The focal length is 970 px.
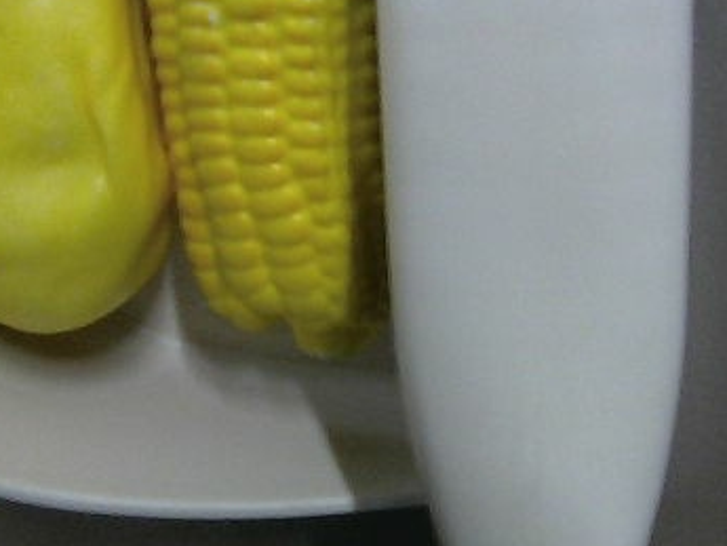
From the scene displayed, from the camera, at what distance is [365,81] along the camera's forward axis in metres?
0.148

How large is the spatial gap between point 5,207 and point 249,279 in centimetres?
3.9

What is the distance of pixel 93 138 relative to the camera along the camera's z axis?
15.4 centimetres

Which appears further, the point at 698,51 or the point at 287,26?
the point at 698,51

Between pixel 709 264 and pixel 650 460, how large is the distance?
97 millimetres

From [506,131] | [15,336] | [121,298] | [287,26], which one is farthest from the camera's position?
[15,336]

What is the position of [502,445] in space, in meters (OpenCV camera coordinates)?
(0.016, 0.020, 0.114)

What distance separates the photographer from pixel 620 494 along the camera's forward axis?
0.114m

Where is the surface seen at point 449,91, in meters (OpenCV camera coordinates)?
(0.010, -0.020, 0.109)

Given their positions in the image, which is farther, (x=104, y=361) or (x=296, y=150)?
(x=104, y=361)

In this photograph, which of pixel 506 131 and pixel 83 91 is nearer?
pixel 506 131

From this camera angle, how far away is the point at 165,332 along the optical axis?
0.208 metres

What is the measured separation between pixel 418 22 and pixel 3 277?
0.290 ft

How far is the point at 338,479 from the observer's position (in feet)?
0.592

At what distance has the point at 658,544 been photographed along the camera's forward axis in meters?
0.217

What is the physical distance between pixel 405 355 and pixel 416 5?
4.2 centimetres

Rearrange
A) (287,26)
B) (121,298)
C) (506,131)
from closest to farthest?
(506,131), (287,26), (121,298)

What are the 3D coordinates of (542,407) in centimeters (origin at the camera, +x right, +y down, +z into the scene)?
(2.1, 1.6, 11.1)

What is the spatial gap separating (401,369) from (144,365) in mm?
96

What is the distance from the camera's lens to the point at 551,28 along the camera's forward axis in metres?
0.104

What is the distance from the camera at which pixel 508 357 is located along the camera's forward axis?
11.1 cm

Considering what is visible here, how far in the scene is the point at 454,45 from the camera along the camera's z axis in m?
0.108

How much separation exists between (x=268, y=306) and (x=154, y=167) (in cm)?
2.9
